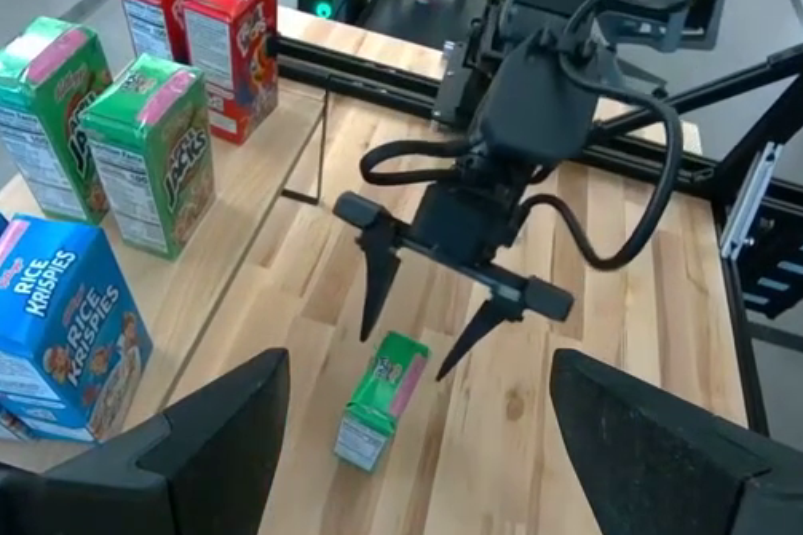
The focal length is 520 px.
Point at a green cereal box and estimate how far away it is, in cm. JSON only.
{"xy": [144, 120], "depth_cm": 29.5}
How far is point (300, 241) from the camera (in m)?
0.602
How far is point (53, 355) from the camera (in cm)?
22.7
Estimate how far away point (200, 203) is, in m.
0.400
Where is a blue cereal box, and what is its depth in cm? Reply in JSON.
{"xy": [42, 334], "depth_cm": 21.7}
